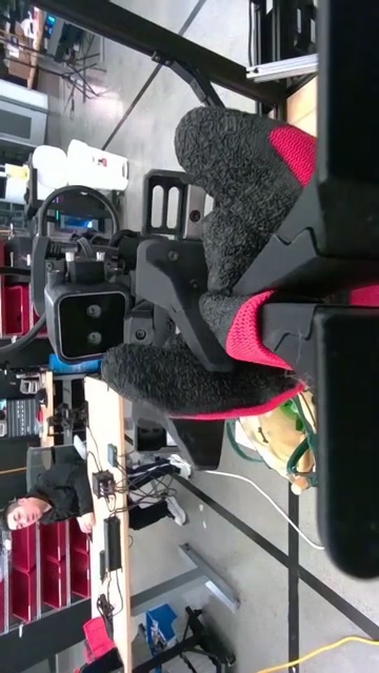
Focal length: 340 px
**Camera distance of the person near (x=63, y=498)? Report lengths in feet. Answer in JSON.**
{"result_ft": 7.5}

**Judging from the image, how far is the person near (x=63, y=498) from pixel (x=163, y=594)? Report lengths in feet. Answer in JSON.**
{"result_ft": 3.2}

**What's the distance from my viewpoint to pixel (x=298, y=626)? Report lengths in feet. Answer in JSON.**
{"result_ft": 5.9}

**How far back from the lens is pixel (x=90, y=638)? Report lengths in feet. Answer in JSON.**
{"result_ft": 6.6}

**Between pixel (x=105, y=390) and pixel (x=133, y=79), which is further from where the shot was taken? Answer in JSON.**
{"result": "pixel (x=133, y=79)"}

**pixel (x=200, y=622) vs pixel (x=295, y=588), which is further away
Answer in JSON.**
{"result": "pixel (x=200, y=622)"}

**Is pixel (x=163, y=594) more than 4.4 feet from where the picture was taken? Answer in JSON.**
{"result": true}

